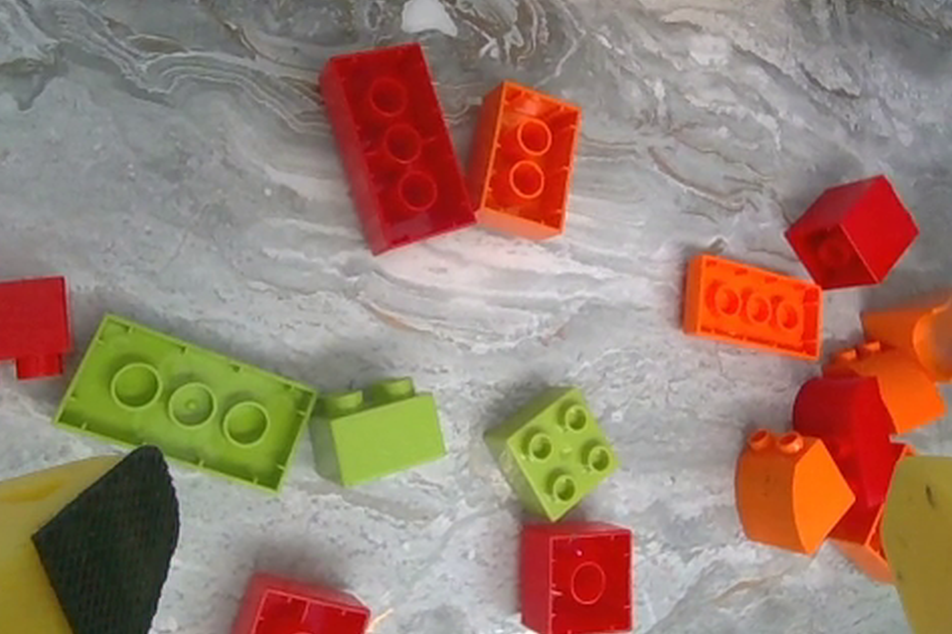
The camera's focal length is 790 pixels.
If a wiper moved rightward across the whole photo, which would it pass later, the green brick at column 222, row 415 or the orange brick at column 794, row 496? The orange brick.
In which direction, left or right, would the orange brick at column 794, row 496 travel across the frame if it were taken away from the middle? Right.
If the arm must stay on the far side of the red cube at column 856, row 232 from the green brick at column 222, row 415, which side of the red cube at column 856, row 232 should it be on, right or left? Right.
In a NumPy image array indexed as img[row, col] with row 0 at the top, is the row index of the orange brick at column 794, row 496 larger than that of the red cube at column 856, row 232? Yes.
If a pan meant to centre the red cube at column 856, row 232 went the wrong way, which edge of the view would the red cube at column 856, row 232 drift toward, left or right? Right.
